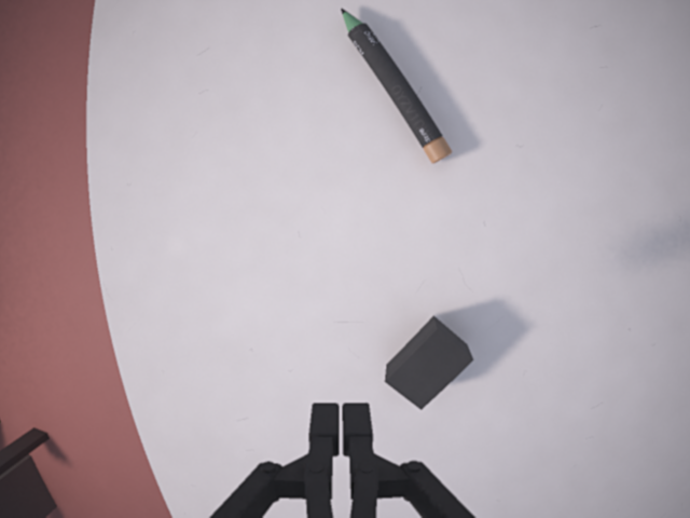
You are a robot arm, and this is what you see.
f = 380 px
The camera is separated from the marker seen at (397, 89) by 0.208 m.
The camera is separated from the block seen at (428, 363) by 0.221 m.
The camera is separated from the spot at pixel (85, 79) by 0.962 m.
The camera is separated from the spot at pixel (597, 255) by 0.219 m.
The camera is separated from the spot at pixel (145, 38) by 0.237 m.
